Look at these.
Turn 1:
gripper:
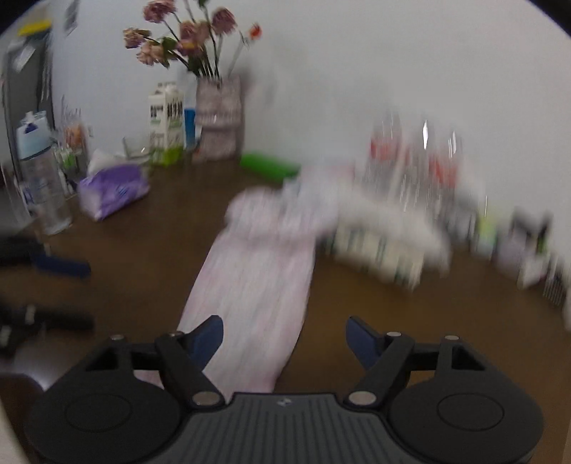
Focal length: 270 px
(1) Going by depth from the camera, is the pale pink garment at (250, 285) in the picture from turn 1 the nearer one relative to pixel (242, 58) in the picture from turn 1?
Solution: Yes.
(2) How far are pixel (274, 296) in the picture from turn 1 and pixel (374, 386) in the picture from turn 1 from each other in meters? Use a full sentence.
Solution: The distance from pixel (274, 296) in the picture from turn 1 to pixel (374, 386) in the picture from turn 1 is 0.258m.
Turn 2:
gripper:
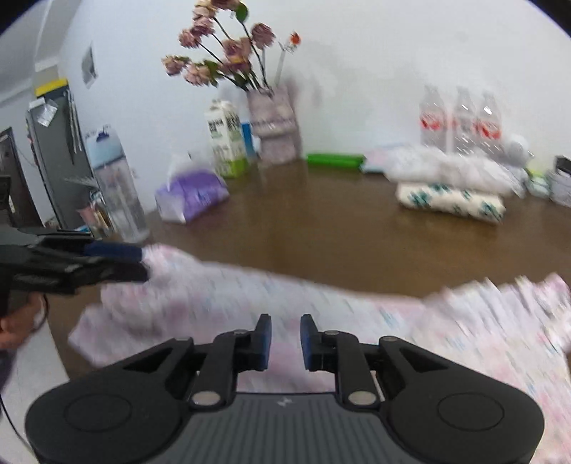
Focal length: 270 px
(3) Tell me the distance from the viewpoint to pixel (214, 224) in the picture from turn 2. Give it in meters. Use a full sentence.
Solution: The photo places pixel (214, 224) in the picture from turn 2 at a depth of 0.468m.
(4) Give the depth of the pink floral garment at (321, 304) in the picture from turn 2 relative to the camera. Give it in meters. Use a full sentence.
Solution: The range from the camera to the pink floral garment at (321, 304) in the picture from turn 2 is 0.242m.
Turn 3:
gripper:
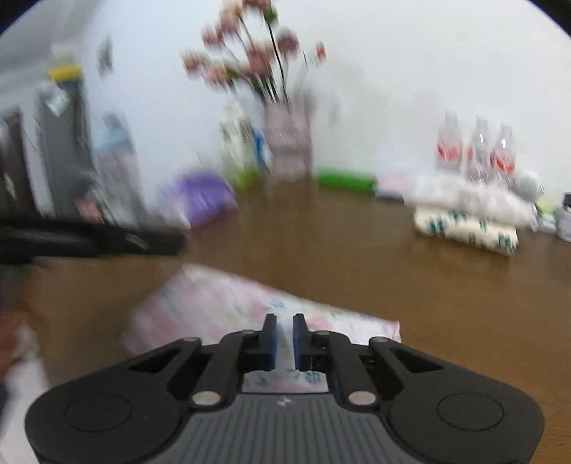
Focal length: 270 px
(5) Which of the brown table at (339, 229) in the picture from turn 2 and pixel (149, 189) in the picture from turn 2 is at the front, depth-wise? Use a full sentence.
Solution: For the brown table at (339, 229) in the picture from turn 2 versus pixel (149, 189) in the picture from turn 2, closer to the camera is the brown table at (339, 229) in the picture from turn 2.
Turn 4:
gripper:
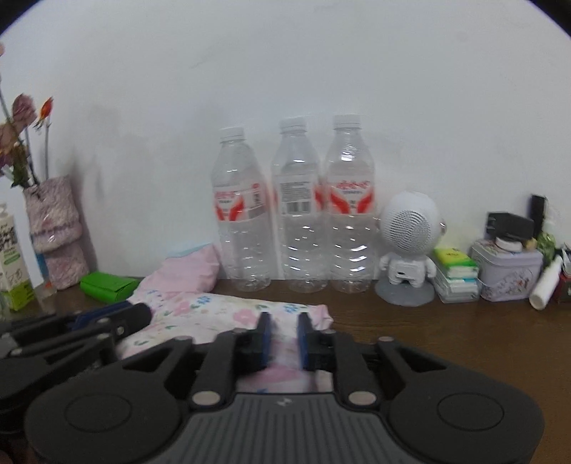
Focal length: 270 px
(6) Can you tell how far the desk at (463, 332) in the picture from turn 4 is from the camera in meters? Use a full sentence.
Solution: The depth of the desk at (463, 332) in the picture from turn 4 is 0.234m.
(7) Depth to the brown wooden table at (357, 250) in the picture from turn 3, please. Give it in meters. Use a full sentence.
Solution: The distance from the camera to the brown wooden table at (357, 250) in the picture from turn 3 is 0.362m.
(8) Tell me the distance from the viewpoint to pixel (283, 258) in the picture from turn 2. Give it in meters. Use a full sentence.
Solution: The distance from the camera to pixel (283, 258) in the picture from turn 2 comes out to 0.340m.
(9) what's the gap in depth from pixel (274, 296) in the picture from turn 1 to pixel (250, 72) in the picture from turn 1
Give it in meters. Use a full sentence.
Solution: The camera's distance to pixel (250, 72) in the picture from turn 1 is greater than its distance to pixel (274, 296) in the picture from turn 1 by 0.295m.
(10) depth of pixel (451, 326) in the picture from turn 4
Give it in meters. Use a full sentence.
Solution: Pixel (451, 326) in the picture from turn 4 lies at roughly 0.248m from the camera.
